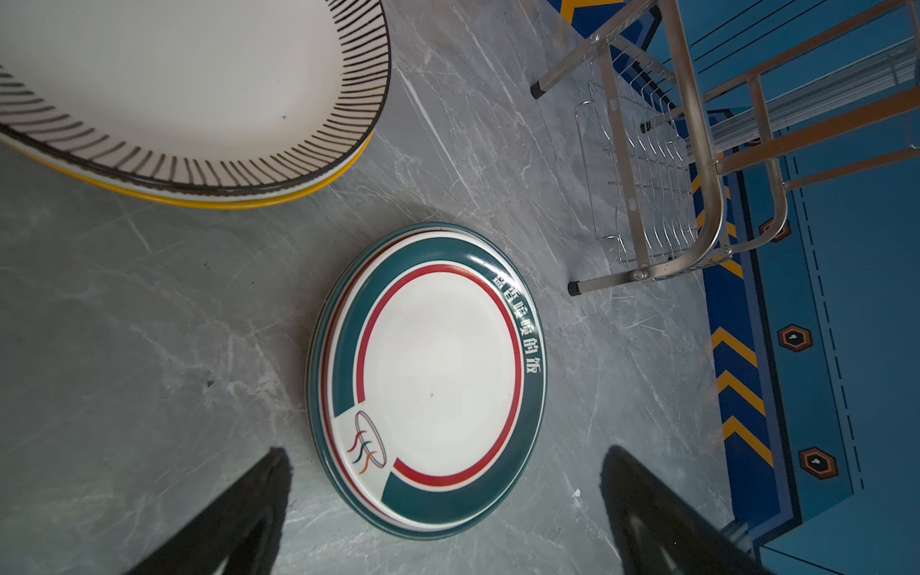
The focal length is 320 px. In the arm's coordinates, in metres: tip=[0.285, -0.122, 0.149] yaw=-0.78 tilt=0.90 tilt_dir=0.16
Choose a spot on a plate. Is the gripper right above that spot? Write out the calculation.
Plate: at (426, 370)
Spot straight below the gripper: (340, 417)
Error right in the image: about 0.061 m
Error up in the image: about 0.021 m
Image right, in the arm's axes = (cos(yaw), sin(yaw)) = (cos(-0.78), sin(-0.78)) = (0.711, -0.703)
Image up, in the arm's axes = (-sin(yaw), cos(yaw)) = (0.703, 0.711)
Move = error right * image right + error up * image up = 0.061 * (0.711, -0.703) + 0.021 * (0.703, 0.711) = (0.058, -0.028) m
Target = tip + move = (0.285, -0.122) + (0.058, -0.028) = (0.343, -0.150) m
Length of the move = sqrt(0.058^2 + (-0.028)^2) = 0.064 m
Lined up (within 0.02 m)? 0.064 >= 0.02, so no
